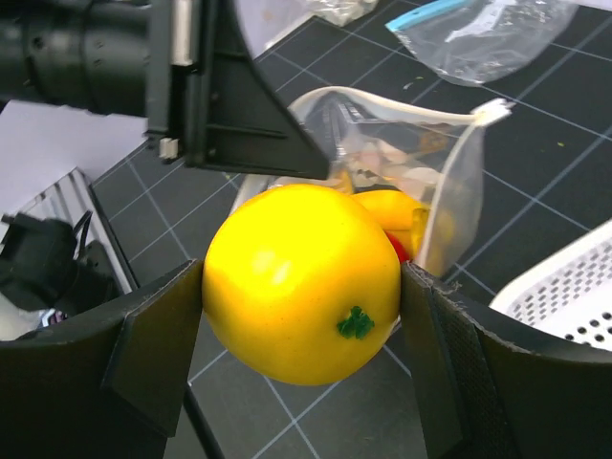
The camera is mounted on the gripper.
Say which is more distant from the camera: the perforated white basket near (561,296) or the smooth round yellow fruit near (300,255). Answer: the perforated white basket
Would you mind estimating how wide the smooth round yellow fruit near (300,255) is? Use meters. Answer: approximately 0.069 meters
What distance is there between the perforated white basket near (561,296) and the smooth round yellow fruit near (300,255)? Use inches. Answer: approximately 10.7 inches
